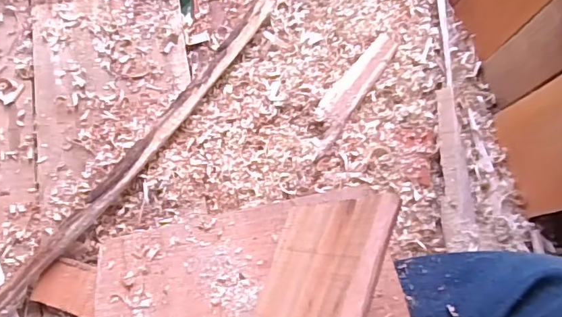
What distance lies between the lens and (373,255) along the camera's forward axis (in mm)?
213

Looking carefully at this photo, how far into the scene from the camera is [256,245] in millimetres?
331

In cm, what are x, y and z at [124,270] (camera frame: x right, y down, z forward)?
(-10.4, 7.4, 31.9)

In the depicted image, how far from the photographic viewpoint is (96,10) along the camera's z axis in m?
0.56

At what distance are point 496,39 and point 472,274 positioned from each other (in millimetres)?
295

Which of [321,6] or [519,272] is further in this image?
[321,6]

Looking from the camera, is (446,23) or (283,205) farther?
(446,23)

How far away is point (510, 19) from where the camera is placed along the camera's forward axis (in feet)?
1.66

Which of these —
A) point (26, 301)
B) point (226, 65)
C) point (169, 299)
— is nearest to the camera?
point (169, 299)

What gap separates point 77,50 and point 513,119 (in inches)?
19.39

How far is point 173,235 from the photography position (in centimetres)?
33.0

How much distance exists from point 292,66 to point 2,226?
36.3 cm

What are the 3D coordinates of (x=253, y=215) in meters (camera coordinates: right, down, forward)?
(-0.020, 0.039, 0.338)

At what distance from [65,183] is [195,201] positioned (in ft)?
0.47

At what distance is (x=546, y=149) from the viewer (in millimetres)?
479

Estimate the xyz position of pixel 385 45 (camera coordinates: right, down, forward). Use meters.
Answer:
(0.123, -0.134, 0.570)

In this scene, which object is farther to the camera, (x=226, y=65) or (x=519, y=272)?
(x=226, y=65)

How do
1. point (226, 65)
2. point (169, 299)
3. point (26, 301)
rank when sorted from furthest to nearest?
1. point (226, 65)
2. point (26, 301)
3. point (169, 299)

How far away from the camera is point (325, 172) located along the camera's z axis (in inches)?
20.98

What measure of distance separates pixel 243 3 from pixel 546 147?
0.37 m

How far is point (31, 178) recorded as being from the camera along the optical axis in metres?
0.51

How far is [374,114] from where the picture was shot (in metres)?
0.55

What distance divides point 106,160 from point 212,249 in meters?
0.25
